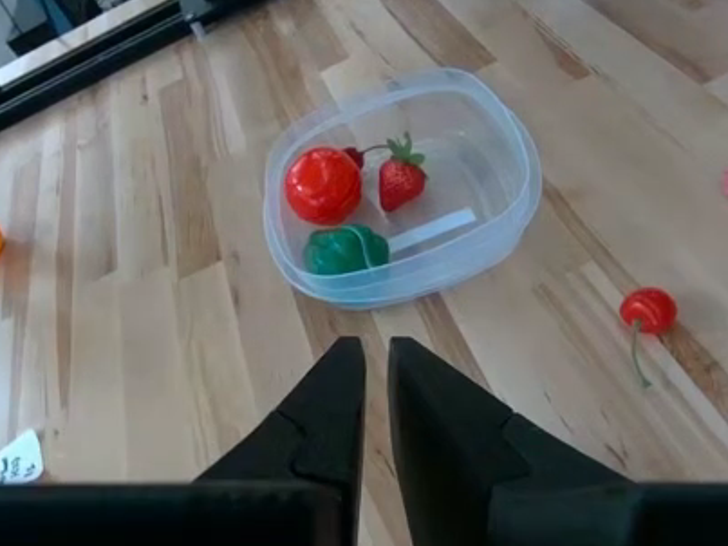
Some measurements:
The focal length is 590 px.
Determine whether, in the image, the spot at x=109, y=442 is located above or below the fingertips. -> Below
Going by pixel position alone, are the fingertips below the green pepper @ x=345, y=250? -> Yes
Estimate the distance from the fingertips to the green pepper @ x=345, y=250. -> Approx. 9.8 in
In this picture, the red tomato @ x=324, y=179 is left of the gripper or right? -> Left
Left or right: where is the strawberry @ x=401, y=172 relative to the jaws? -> Right
